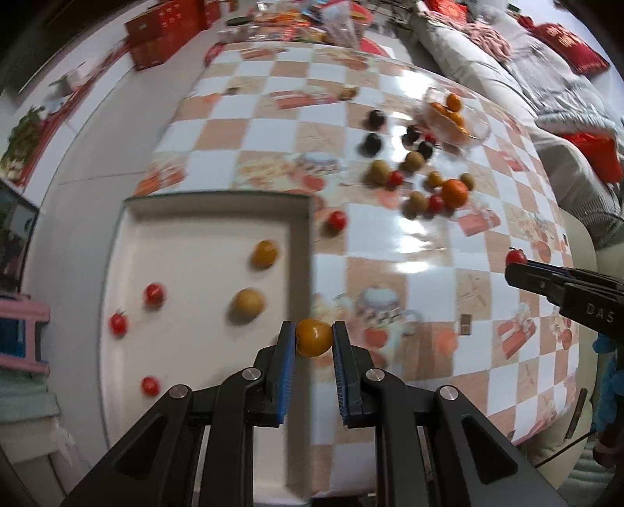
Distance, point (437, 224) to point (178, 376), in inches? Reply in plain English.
It's about 12.9 inches.
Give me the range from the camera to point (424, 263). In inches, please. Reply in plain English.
Roughly 9.7 inches from the viewpoint.
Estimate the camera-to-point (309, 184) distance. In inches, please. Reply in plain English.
Roughly 10.2 inches.
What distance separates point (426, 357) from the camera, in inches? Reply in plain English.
Roughly 8.7 inches from the viewpoint.
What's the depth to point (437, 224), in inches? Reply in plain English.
Estimated at 10.3 inches.
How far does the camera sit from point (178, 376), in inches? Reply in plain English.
It's roughly 7.2 inches from the lens.
